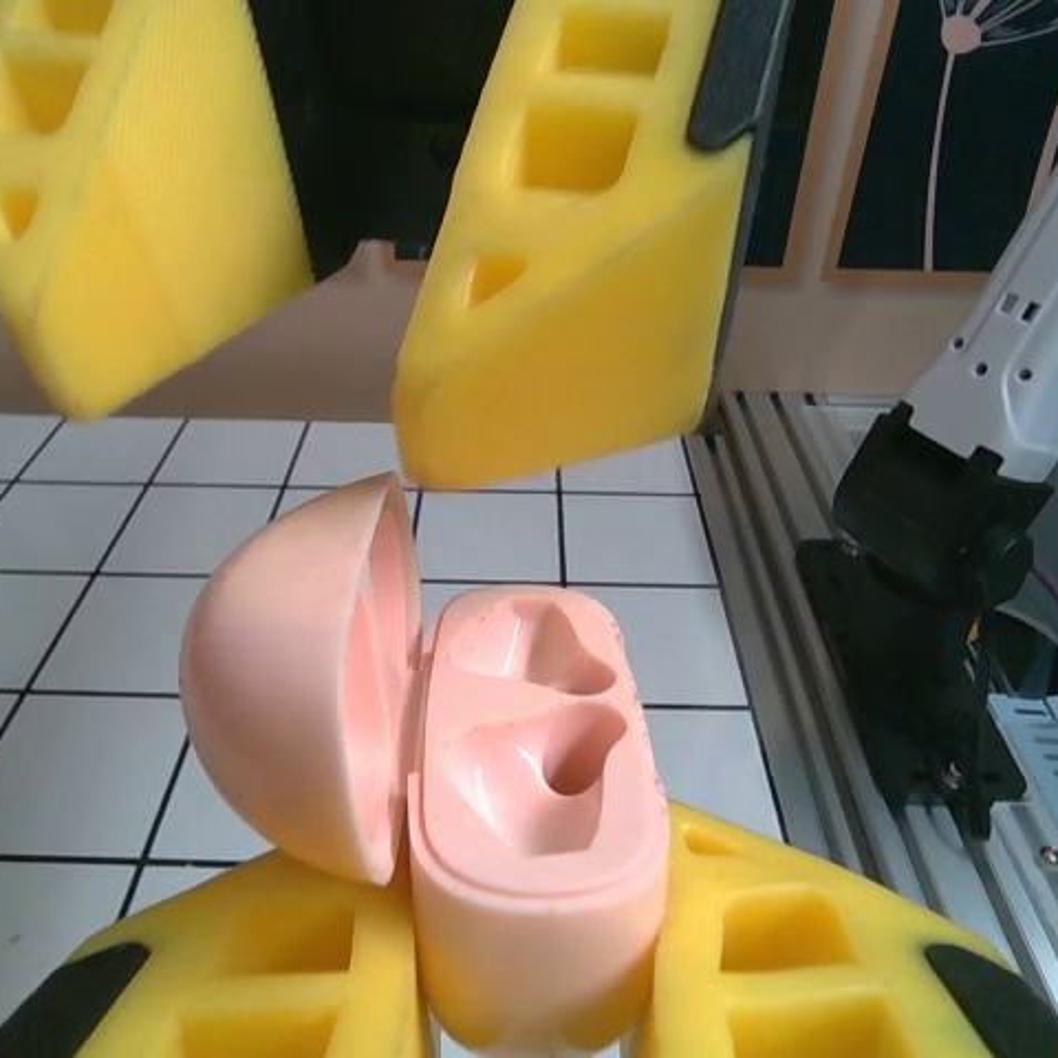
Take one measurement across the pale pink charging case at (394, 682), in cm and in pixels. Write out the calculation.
Real span ≈ 4.5 cm
Edges: (255, 536), (652, 953)
Span in pixels = sqrt((652 - 255)^2 + (953 - 536)^2) = 576 px
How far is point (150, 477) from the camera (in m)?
0.64
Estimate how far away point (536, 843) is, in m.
0.07
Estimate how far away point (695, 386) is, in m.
0.09
